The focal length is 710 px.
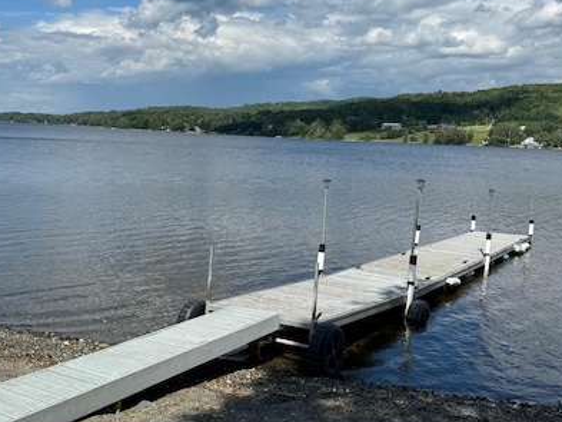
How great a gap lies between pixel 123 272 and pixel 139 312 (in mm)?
4306

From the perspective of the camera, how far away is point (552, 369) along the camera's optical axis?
1418 cm

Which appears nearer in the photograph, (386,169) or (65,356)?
(65,356)

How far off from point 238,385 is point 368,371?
11.5 ft

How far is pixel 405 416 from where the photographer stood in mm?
10157

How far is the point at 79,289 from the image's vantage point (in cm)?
1821

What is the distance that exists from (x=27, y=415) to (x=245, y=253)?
16.9 m

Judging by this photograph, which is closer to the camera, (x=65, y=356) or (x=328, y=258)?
(x=65, y=356)

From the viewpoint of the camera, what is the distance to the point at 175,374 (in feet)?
32.7

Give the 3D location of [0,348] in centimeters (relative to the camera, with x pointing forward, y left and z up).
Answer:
(1230, 492, -241)

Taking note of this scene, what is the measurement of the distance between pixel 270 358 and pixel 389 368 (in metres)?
2.34

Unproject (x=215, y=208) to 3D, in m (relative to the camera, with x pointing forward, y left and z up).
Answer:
(36.21, 3.36, 0.13)

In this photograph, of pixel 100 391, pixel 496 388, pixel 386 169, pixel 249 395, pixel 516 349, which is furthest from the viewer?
pixel 386 169

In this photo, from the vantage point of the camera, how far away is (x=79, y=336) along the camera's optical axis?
1440 cm

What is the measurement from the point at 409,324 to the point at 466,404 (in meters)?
5.50

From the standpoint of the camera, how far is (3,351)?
12027mm

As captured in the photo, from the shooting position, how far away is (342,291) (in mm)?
16741

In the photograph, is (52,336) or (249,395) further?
(52,336)

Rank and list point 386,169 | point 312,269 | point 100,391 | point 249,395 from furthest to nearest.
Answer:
1. point 386,169
2. point 312,269
3. point 249,395
4. point 100,391

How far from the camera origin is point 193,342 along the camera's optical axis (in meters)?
10.7

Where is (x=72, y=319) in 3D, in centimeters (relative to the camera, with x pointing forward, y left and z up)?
(1564, 464, -242)

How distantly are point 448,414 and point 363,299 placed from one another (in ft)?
18.2

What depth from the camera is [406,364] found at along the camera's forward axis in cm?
1419
